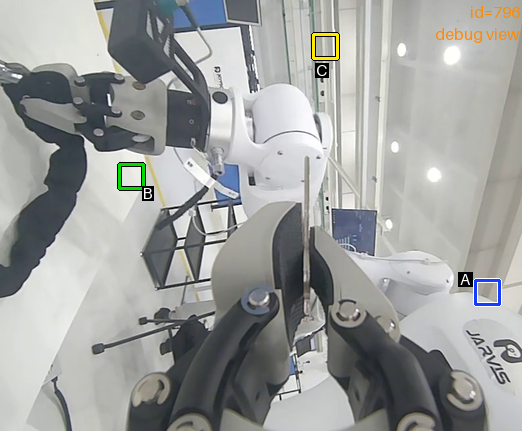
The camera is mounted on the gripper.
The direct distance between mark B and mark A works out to 6.44 meters.
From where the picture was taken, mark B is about 0.59 meters away.
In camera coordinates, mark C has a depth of 5.25 meters.
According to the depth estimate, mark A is 5.14 meters from the camera.
